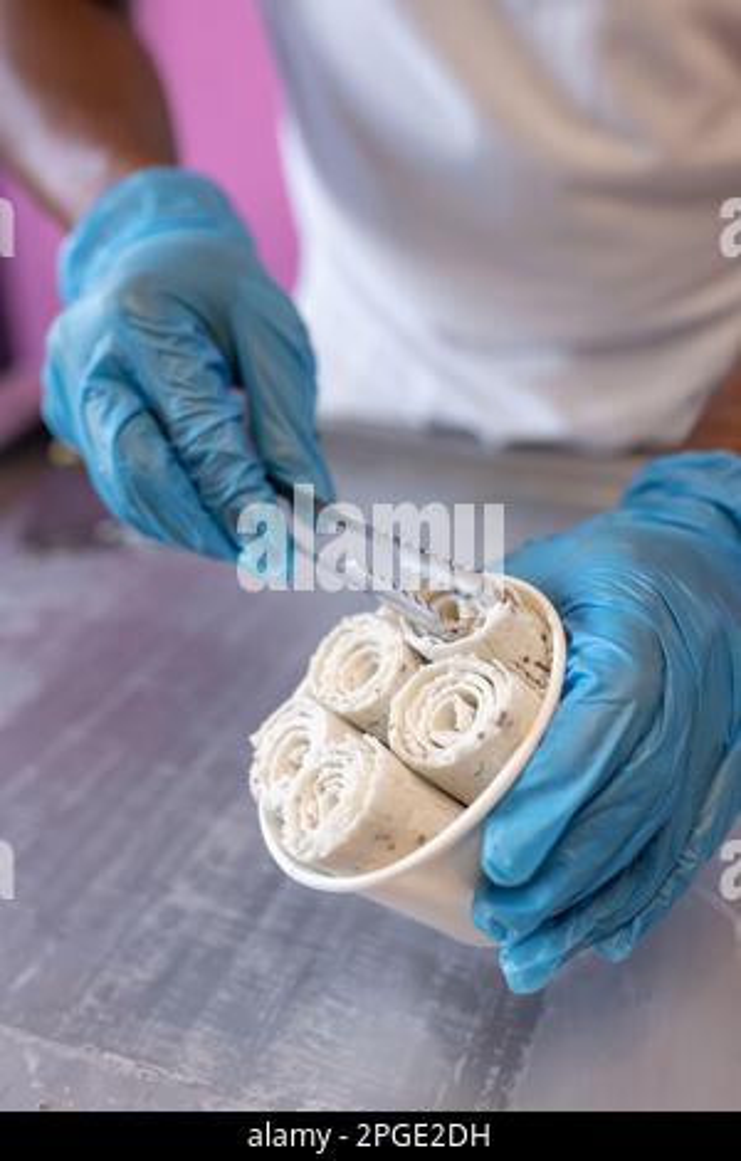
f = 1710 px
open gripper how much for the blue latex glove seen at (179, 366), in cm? 10.6 cm
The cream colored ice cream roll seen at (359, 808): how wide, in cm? 4.2 cm
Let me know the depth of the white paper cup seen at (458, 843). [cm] 53.3 cm
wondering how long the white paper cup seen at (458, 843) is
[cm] 10.3 cm
